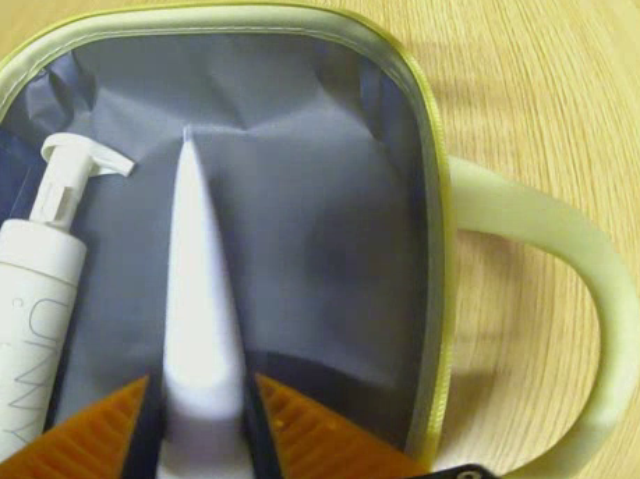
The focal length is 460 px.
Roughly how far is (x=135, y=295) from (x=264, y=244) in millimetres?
64

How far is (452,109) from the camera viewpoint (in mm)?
242

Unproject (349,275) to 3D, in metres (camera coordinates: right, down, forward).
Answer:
(0.013, 0.017, 0.196)

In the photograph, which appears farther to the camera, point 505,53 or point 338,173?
point 505,53

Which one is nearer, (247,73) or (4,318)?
(4,318)

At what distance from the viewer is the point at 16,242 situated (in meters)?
0.161

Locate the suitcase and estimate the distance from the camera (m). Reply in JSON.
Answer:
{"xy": [275, 78], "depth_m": 0.210}

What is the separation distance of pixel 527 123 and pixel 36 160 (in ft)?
0.862

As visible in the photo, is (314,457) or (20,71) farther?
(20,71)

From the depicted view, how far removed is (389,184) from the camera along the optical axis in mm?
208

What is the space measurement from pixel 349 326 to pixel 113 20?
0.195m

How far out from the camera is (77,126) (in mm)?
218

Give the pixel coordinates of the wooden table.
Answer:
(622, 36)

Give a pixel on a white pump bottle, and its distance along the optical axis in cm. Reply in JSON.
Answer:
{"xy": [23, 301], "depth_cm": 15.6}

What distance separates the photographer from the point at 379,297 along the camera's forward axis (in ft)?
0.624

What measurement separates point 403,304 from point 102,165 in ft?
0.529

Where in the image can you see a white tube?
(197, 288)

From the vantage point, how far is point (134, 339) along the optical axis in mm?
188

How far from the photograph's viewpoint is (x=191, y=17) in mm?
186

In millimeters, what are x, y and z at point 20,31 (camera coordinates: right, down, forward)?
(-255, -218, 310)

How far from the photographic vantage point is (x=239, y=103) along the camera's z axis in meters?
0.220
